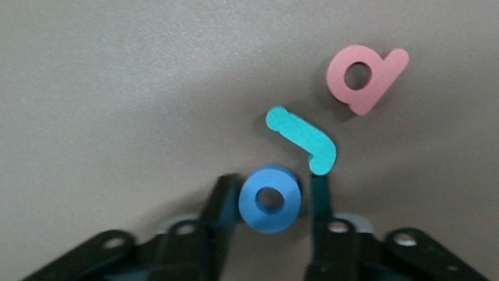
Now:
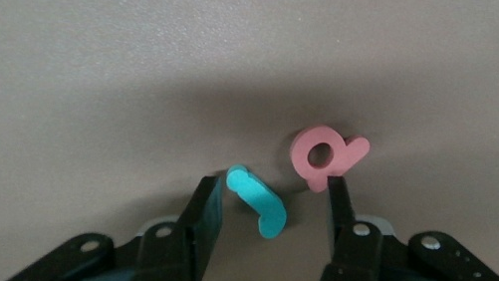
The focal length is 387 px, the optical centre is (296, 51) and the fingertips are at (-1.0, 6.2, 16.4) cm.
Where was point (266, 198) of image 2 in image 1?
[312, 134]
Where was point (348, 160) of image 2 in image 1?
[388, 76]
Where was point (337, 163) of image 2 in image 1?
[377, 81]
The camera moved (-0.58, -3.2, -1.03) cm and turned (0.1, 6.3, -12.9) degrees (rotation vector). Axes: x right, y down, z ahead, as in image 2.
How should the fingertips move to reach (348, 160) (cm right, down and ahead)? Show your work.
In image 1: (388, 76)
Lens distortion: small
Corrected for the turn = (388, 76) rotated by (-0.1, -6.3, 12.9) degrees = (337, 91)
Parallax in y = 91 - 160 = -69 px
Pixels from centre = 91 - 51 = 40 px
Depth = (focal length * move down - pixels from centre * move ahead) / parallax = (387 * (-3.2) - 40 * (-1.03)) / (-69) = (-1238.4 - (-41.2)) / (-69) = -1197.2 / (-69) = 17.4 cm
Right of the camera = (x - centre x) * depth / focal length = (348 - 296) * 17.4 / 387 = 2.3 cm
Down from the camera = (y - centre y) * depth / focal length = (160 - 51) * 17.4 / 387 = 4.9 cm
Offset = (right, down, depth) - fingertips = (2.3, 4.9, 17.4) - (-1.0, 6.2, 16.4) = (3.3, -1.3, 1.0) cm
Between the fingers? maybe
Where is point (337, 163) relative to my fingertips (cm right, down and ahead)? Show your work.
In image 1: (377, 81)
Lens distortion: small
Corrected for the turn = (377, 81) rotated by (-0.1, -6.3, 12.9) degrees = (325, 94)
Parallax in y = 94 - 163 = -69 px
Pixels from centre = 94 - 51 = 43 px
Depth = (focal length * move down - pixels from centre * move ahead) / parallax = (387 * (-3.2) - 43 * (-1.03)) / (-69) = (-1238.4 - (-44.29)) / (-69) = -1194.11 / (-69) = 17.3 cm
Right of the camera = (x - centre x) * depth / focal length = (337 - 296) * 17.3 / 387 = 1.8 cm
Down from the camera = (y - centre y) * depth / focal length = (163 - 51) * 17.3 / 387 = 5.0 cm
Offset = (right, down, depth) - fingertips = (1.8, 5.0, 17.3) - (-1.0, 6.2, 16.4) = (2.8, -1.2, 0.9) cm
Between the fingers? maybe
